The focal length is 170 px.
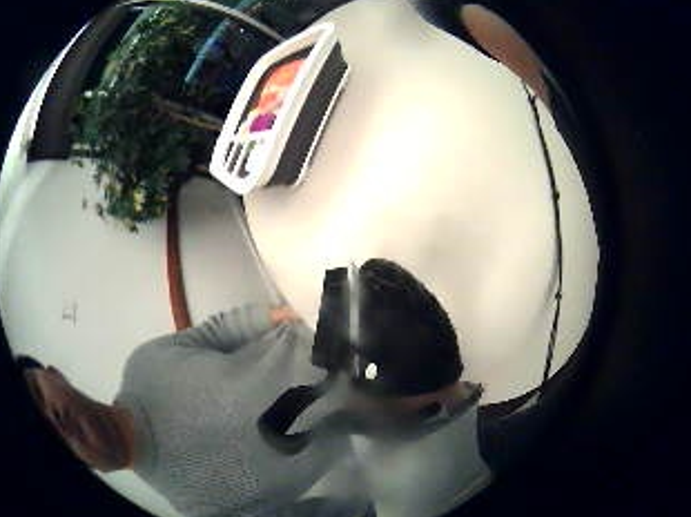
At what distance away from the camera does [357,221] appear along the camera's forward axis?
26.4 centimetres

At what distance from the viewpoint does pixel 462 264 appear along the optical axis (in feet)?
0.639

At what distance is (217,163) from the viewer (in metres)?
0.316

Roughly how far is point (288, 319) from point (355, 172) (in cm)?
36.4

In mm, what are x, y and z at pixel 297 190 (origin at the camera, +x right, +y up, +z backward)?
(-93, 138, -322)

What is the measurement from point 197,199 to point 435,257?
2.261 m

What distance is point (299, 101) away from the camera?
0.175 m

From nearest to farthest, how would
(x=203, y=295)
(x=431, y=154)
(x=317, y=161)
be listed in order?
(x=431, y=154), (x=317, y=161), (x=203, y=295)

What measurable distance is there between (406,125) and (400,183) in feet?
0.301

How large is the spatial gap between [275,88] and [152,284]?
51.77 inches

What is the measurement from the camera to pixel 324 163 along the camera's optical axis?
285mm

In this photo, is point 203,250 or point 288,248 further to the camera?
point 203,250

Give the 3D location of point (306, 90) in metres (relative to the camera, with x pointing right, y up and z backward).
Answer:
(-0.041, 0.237, -0.171)

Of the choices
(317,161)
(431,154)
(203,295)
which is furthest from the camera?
(203,295)

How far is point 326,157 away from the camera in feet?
0.924

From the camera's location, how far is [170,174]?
56.0cm

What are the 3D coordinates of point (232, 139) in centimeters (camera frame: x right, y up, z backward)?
(-23.6, 26.5, -27.1)

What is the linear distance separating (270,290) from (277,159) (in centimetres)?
136.3

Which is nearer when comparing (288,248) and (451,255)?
(451,255)

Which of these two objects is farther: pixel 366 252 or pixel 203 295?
pixel 203 295

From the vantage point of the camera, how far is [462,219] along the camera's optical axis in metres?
0.190

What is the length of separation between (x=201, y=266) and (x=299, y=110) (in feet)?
4.554

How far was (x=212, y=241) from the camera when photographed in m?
1.273
